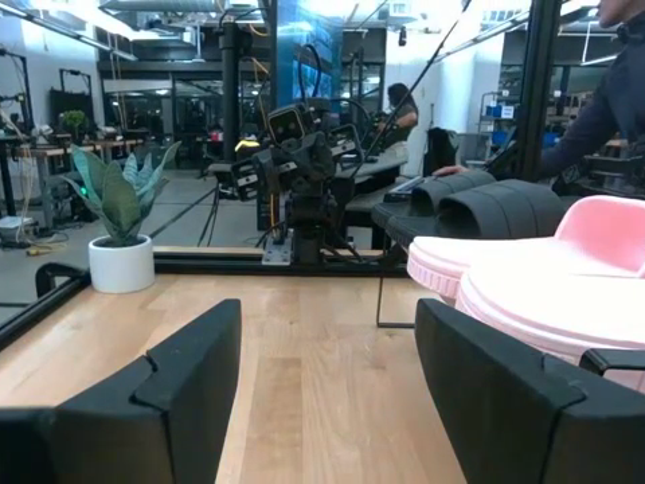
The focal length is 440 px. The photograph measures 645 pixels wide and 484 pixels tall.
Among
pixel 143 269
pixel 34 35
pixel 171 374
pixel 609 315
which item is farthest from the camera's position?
pixel 34 35

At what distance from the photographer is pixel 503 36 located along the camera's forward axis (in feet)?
14.965

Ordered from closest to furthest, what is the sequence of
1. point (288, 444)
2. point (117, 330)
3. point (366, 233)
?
1. point (288, 444)
2. point (117, 330)
3. point (366, 233)

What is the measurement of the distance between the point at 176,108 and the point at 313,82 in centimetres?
420.2

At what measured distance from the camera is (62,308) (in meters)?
0.590

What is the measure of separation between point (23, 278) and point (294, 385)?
120.26 inches

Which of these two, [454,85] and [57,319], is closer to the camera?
[57,319]

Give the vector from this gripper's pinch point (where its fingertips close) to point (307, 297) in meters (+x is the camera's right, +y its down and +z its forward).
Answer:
(-0.028, 0.065, 0.557)

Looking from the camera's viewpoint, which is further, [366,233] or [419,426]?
[366,233]

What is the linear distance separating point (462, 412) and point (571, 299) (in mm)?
157

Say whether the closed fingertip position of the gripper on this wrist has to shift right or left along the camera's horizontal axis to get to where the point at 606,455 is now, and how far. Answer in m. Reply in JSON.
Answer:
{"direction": "right", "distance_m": 0.031}

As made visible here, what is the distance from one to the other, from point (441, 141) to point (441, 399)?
4.362 meters

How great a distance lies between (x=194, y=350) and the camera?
0.245 feet

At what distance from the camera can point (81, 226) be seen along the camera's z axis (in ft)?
13.893

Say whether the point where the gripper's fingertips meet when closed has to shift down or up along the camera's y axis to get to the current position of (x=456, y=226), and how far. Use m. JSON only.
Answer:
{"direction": "up", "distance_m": 0.034}

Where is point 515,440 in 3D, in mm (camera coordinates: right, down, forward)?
(30, 31, 70)

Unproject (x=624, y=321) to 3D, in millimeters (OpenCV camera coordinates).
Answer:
(128, 34, 193)

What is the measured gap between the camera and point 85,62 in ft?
15.463

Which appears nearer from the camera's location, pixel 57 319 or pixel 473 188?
pixel 473 188

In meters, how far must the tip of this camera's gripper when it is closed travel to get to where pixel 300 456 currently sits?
0.281

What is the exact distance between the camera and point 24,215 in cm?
377.1

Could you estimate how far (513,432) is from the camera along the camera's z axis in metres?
0.070

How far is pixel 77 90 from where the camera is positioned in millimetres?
4679

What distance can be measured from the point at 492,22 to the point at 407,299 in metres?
4.837

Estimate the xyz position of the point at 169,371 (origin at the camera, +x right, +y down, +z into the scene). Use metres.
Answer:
(-0.024, 0.020, 0.066)

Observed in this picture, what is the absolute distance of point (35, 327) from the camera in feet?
1.747

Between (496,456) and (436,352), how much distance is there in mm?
24
